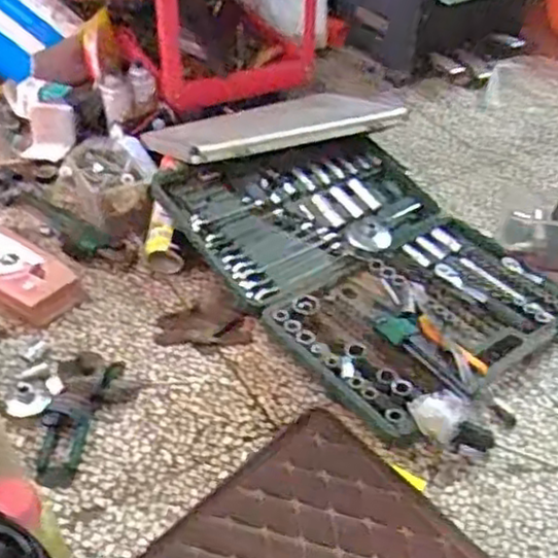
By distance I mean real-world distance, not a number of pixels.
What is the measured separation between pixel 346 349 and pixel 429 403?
17.1 centimetres

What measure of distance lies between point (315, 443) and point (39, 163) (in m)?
0.914

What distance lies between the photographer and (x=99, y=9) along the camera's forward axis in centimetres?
164.6

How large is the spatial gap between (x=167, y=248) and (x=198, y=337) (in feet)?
0.621

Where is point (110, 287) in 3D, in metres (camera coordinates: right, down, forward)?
(-0.285, 0.017, 1.260)

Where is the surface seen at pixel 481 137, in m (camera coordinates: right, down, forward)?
(0.458, -0.318, 1.671)

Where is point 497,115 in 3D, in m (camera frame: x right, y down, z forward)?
(0.516, -0.382, 1.743)

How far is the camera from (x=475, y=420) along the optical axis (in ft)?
3.285

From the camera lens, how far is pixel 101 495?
0.958 m

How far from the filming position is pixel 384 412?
3.350 feet

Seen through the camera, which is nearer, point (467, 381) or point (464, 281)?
point (467, 381)

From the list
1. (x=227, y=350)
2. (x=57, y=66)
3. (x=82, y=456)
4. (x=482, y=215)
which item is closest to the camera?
(x=82, y=456)

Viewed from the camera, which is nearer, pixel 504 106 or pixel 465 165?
pixel 465 165

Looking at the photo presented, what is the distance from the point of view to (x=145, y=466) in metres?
0.992

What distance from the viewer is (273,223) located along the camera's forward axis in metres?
1.298

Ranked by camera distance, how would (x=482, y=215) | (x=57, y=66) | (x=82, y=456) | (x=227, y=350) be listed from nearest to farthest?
(x=82, y=456) < (x=227, y=350) < (x=482, y=215) < (x=57, y=66)

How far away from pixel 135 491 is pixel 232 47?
3.990 ft

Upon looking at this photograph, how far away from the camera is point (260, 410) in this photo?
106.9 cm

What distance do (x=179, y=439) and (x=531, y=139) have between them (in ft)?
3.606

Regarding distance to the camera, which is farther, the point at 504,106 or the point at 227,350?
the point at 504,106

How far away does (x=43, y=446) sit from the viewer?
1.014m

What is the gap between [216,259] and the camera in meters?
1.239

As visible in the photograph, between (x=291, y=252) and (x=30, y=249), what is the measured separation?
434 mm
